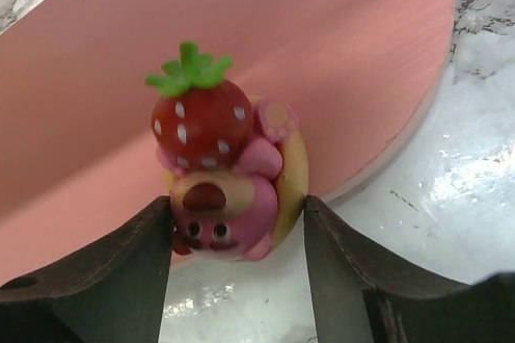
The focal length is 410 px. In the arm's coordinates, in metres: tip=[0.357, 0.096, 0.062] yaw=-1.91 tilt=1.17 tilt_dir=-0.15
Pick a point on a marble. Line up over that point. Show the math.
Marble: pixel (479, 199)
Spot straight below the gripper: (238, 207)
Gap right in the picture ~ 0.082 m
Gap up in the picture ~ 0.003 m
Picture right, in the arm's axes = (cos(yaw), sin(yaw)) = (cos(-1.91), sin(-1.91)) = (-0.333, -0.943)
Picture up, in the arm's axes = (-sin(yaw), cos(yaw)) = (0.943, -0.333)
Move = gap right * picture right + gap up * picture up = 0.082 * (-0.333, -0.943) + 0.003 * (0.943, -0.333) = (-0.024, -0.078) m
Goal = tip + move = (0.357, 0.096) + (-0.024, -0.078) = (0.333, 0.018) m
Distance to move = sqrt((-0.024)**2 + (-0.078)**2) = 0.082 m
Lined up before the move (within 0.02 m)? 0.082 >= 0.02, so no
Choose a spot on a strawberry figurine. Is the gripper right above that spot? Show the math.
Strawberry figurine: pixel (202, 121)
Spot straight below the gripper: (238, 207)
Gap right in the picture ~ 0.008 m, after correcting for the viewing angle (in raw pixels, the point is left of the landing spot)
Gap up in the picture ~ 0.020 m
Picture right, in the arm's axes = (cos(yaw), sin(yaw)) = (cos(-1.91), sin(-1.91)) = (-0.333, -0.943)
Picture up, in the arm's axes = (-sin(yaw), cos(yaw)) = (0.943, -0.333)
Move = gap right * picture right + gap up * picture up = 0.008 * (-0.333, -0.943) + 0.020 * (0.943, -0.333) = (0.016, -0.014) m
Goal = tip + move = (0.357, 0.096) + (0.016, -0.014) = (0.373, 0.082) m
Distance to move = sqrt(0.016**2 + (-0.014)**2) = 0.021 m
Lined up (within 0.02 m)? 0.021 >= 0.02, so no
